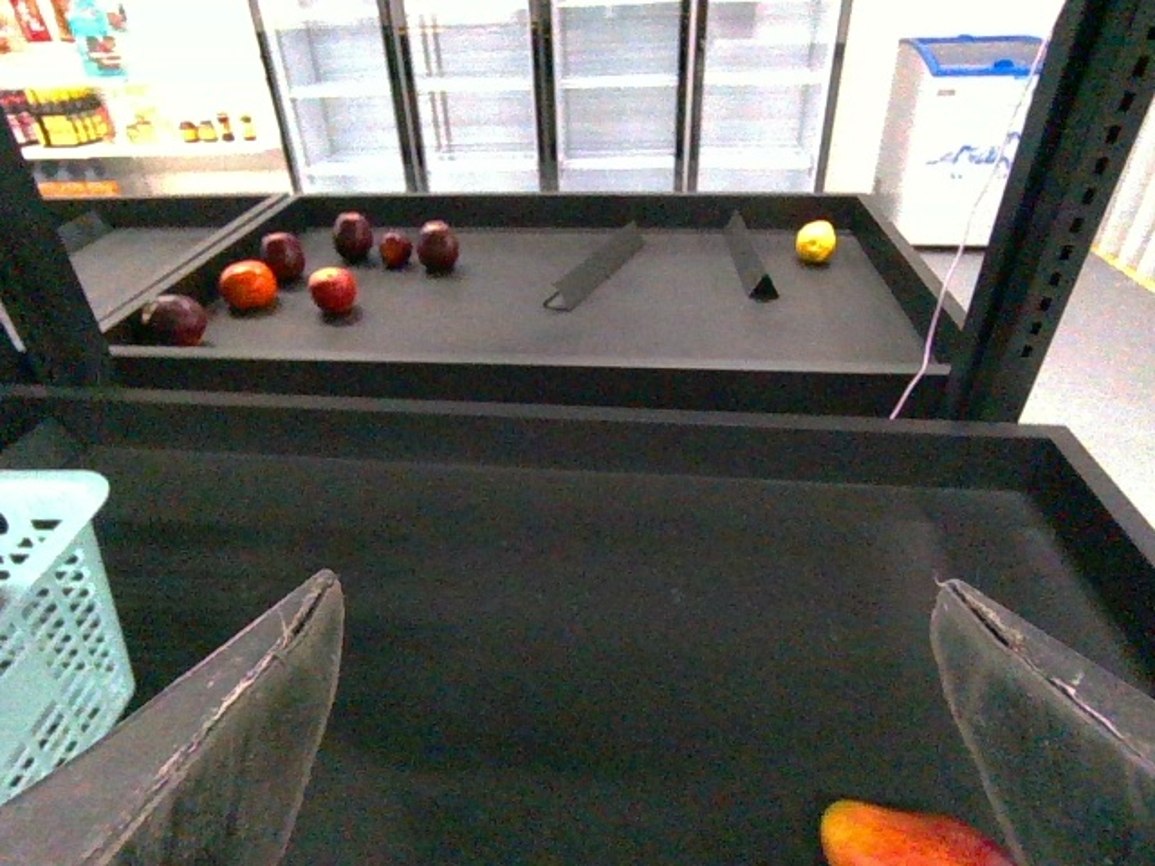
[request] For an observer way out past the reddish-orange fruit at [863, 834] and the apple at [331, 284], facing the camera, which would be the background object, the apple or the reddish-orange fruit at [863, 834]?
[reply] the reddish-orange fruit
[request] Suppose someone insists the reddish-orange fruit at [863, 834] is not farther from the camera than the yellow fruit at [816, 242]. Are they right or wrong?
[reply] right
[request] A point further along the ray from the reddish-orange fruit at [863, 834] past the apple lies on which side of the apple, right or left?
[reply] left
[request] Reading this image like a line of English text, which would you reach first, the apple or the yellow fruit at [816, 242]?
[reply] the apple
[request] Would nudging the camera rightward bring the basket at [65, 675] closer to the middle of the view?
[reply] no
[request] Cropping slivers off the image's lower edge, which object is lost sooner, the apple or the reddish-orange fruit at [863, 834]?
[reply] the reddish-orange fruit
